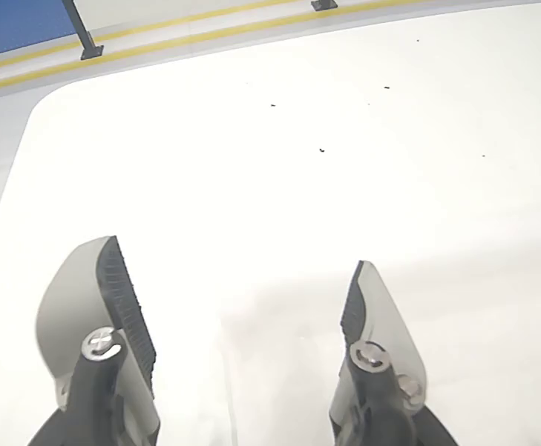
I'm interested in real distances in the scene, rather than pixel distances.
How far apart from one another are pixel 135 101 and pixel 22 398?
28.3 centimetres

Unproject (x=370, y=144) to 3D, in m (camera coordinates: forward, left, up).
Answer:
(0.291, -0.078, 0.061)

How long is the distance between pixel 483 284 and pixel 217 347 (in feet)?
0.500

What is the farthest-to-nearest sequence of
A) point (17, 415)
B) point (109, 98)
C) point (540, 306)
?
point (109, 98) > point (540, 306) > point (17, 415)

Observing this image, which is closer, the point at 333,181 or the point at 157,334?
the point at 157,334

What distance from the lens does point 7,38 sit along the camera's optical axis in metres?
2.151

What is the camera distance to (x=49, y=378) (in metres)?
0.176

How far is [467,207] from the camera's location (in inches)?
9.64

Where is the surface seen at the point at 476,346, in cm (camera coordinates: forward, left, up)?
(18.0, -10.4, -6.2)

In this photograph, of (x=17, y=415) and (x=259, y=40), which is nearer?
(x=17, y=415)

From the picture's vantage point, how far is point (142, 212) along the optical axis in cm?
25.6

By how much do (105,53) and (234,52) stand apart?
2.264 metres

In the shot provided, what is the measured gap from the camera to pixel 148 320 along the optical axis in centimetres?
19.9

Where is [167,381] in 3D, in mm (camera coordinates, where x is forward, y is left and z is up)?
(174, 54, -83)

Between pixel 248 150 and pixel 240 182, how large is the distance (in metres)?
0.038

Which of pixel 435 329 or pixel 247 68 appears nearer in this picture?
pixel 435 329

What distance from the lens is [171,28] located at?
231.9 cm

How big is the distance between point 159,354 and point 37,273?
113 mm

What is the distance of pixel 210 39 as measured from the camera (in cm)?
219.4

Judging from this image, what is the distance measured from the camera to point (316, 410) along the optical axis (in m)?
0.163

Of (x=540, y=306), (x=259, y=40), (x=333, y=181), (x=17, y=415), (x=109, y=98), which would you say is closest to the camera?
(x=17, y=415)

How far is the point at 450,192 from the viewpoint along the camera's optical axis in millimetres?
254

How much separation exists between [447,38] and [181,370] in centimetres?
41.1
